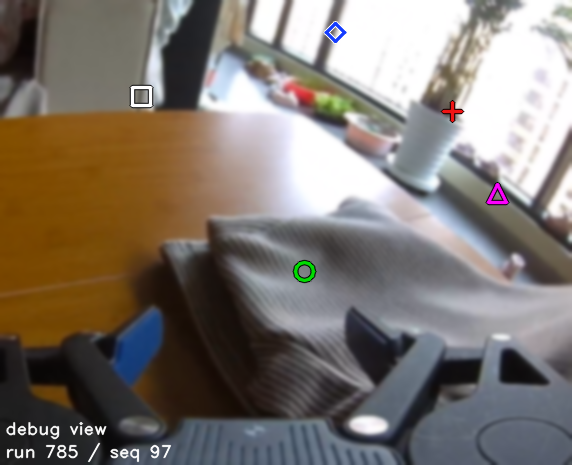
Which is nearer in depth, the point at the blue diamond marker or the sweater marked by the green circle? the sweater marked by the green circle
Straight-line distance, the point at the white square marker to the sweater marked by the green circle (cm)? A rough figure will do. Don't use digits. seventy-two centimetres
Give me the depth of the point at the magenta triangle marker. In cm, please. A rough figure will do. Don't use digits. one hundred eighty-five centimetres
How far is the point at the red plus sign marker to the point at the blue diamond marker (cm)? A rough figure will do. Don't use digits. one hundred forty-eight centimetres
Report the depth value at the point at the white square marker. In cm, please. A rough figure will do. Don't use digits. seventy-seven centimetres
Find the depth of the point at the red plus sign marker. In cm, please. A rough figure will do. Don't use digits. one hundred seventy-four centimetres
